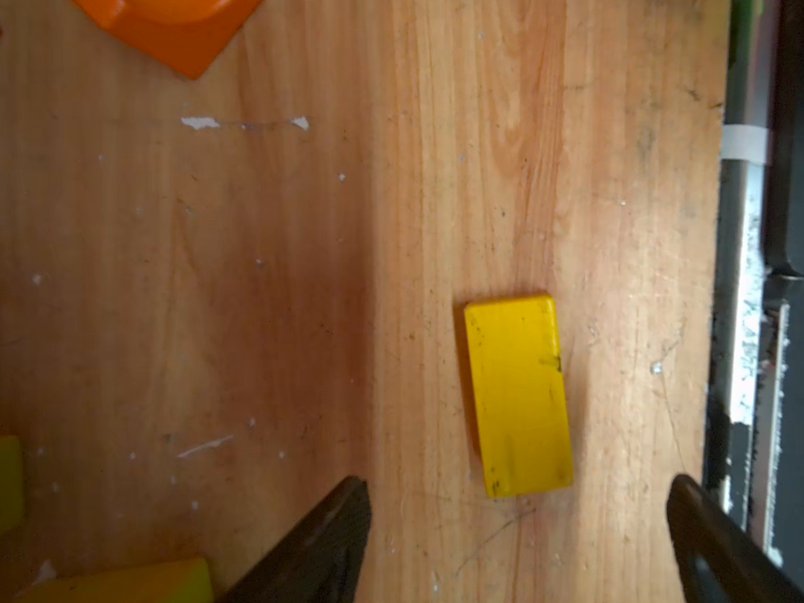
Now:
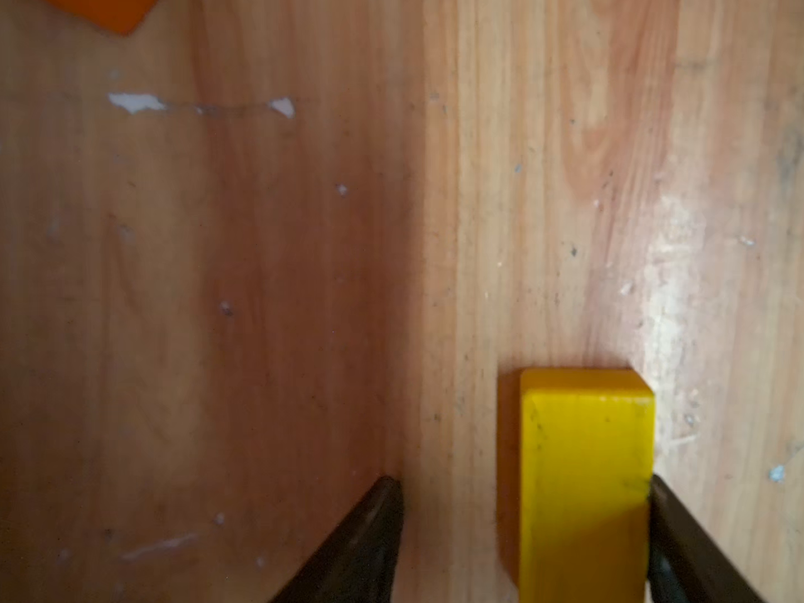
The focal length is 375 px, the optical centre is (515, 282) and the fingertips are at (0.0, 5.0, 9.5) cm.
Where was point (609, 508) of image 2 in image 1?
[534, 380]
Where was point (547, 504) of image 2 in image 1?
[490, 383]
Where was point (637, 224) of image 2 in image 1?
[546, 194]
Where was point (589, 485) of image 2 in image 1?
[517, 366]
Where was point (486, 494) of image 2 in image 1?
[449, 393]
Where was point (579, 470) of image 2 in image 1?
[508, 355]
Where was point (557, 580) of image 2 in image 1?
[505, 438]
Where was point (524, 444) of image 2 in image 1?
[469, 343]
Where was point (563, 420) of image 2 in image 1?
[493, 322]
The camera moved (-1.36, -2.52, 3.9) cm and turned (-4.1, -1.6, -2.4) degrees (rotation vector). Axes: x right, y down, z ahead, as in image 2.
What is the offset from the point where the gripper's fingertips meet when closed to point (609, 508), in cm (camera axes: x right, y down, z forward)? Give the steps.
Same point in image 1: (534, 380)
Lens distortion: small
Without the rotation = (534, 380) rotated by (4.1, 1.6, 2.4) degrees = (541, 353)
Disparity in y = 353 − 508 = -155 px
Pixels from centre = 353 − 282 = 71 px
Depth = (focal length × move down − pixels from centre × move ahead) / disparity = (375 × (-2.52) − 71 × 3.9) / (-155) = (-945 − 276.9) / (-155) = -1221.9 / (-155) = 7.9 cm
Right of the camera ≈ 2.0 cm
Down from the camera ≈ 4.4 cm
From the fingertips = (right, down, depth) − fingertips = (2.0, 4.4, 7.9) − (0.0, 5.0, 9.5) = (2.0, -0.6, -1.6) cm
If I closed now, would that point be between the fingertips? maybe
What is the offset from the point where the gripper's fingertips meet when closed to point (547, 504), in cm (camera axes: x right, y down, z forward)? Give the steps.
Same point in image 1: (490, 383)
Lens distortion: small
Without the rotation = (490, 383) rotated by (4.1, 1.6, 2.4) degrees = (497, 354)
Disparity in y = 354 − 504 = -150 px
Pixels from centre = 354 − 282 = 72 px
Depth = (focal length × move down − pixels from centre × move ahead) / disparity = (375 × (-2.52) − 72 × 3.9) / (-150) = (-945 − 280.8) / (-150) = -1225.8 / (-150) = 8.2 cm
Right of the camera ≈ 0.7 cm
Down from the camera ≈ 4.6 cm
From the fingertips = (right, down, depth) − fingertips = (0.7, 4.6, 8.2) − (0.0, 5.0, 9.5) = (0.7, -0.4, -1.3) cm
If I closed now, would that point be between the fingertips? maybe
